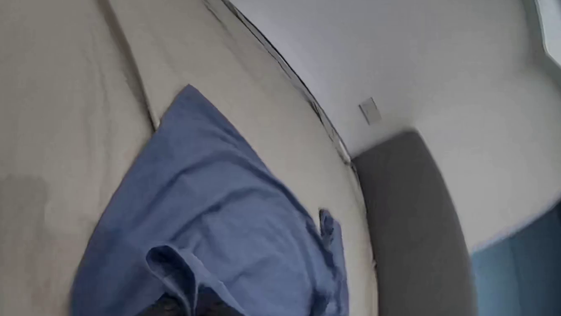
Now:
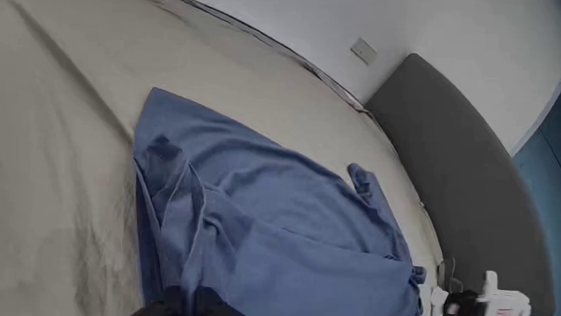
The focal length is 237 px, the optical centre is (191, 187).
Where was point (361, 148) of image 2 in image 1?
[336, 197]
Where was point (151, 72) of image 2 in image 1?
[187, 67]
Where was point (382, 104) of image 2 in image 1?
[368, 164]
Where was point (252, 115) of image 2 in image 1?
[256, 137]
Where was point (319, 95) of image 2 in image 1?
[315, 136]
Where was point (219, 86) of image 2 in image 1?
[237, 101]
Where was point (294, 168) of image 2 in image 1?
[278, 197]
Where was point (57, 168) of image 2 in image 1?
[90, 128]
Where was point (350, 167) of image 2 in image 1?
[322, 211]
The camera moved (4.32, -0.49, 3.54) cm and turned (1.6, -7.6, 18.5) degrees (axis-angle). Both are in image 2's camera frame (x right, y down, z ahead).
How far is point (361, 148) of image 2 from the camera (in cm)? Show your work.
Same point in image 1: (336, 197)
Lens distortion: too large to triangulate
Estimated depth ≈ 63.0 cm
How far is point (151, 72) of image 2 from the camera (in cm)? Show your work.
Same point in image 1: (187, 67)
Lens distortion: too large to triangulate
Estimated depth ≈ 36.8 cm
